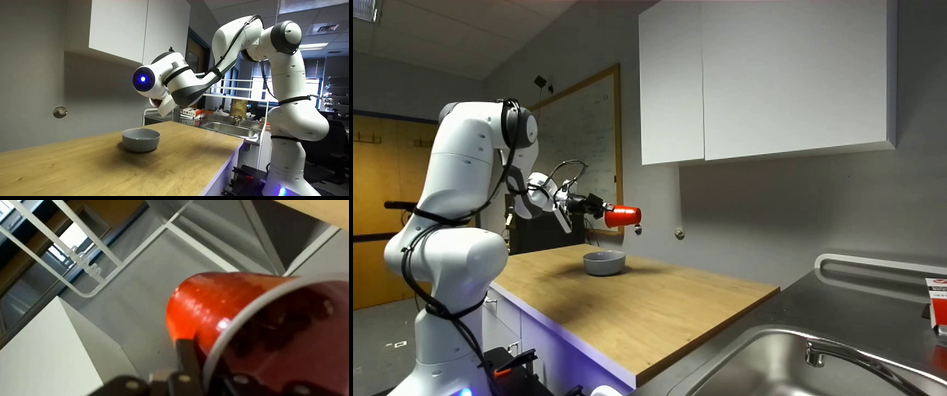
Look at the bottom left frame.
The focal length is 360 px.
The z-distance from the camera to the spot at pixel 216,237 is 1.125 meters.
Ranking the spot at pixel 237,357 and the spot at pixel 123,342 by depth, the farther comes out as the spot at pixel 123,342.
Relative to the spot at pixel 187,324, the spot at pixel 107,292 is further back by 1.047 meters.
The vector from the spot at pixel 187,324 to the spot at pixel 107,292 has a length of 1.073 meters.
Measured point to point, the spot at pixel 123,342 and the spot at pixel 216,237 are 0.415 meters apart.
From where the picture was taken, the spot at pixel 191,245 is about 1.179 meters away.
